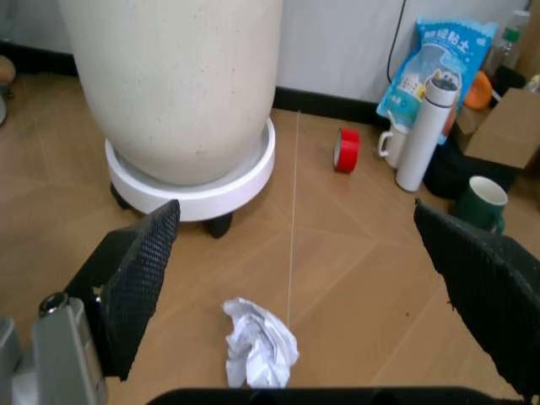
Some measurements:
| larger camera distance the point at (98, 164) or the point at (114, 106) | The point at (98, 164). |
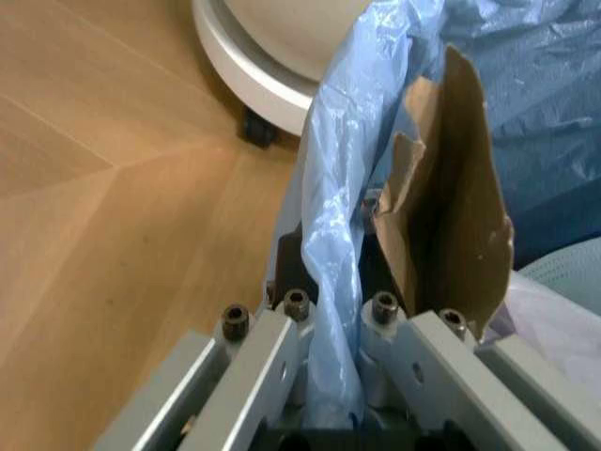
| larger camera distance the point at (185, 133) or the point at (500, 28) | The point at (185, 133). |
